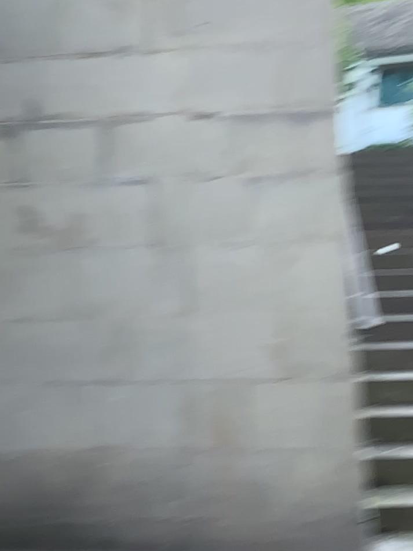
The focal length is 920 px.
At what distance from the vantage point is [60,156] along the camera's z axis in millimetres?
4052

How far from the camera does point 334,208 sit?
3889mm

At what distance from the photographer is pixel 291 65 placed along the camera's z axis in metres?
3.95

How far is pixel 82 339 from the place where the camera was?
402cm

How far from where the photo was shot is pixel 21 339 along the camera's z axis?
4.06 m

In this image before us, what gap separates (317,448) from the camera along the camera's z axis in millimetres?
3882

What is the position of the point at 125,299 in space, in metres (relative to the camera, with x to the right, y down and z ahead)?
(-0.35, 0.11, 4.00)

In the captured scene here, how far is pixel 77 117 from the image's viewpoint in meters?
4.04

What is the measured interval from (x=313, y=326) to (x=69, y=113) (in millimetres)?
1409

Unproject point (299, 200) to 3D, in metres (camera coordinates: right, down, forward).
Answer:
(0.40, -0.32, 3.93)

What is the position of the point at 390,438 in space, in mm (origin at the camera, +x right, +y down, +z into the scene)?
(961, 853, 4814)

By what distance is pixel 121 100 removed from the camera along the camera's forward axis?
4021 millimetres

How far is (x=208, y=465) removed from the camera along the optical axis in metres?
3.94
